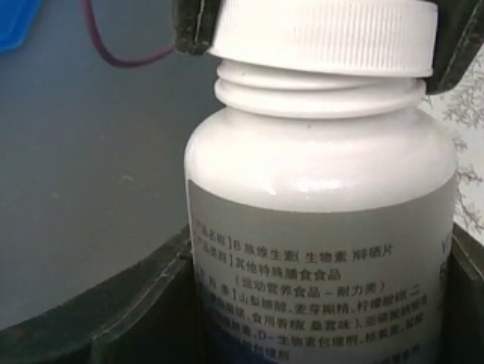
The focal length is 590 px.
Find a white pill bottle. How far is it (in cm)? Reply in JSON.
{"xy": [321, 180], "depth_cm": 9.1}
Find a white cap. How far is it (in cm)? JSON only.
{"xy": [278, 26], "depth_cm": 8.8}
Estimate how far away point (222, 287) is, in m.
0.10
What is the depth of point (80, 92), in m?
0.58
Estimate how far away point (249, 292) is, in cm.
9.8
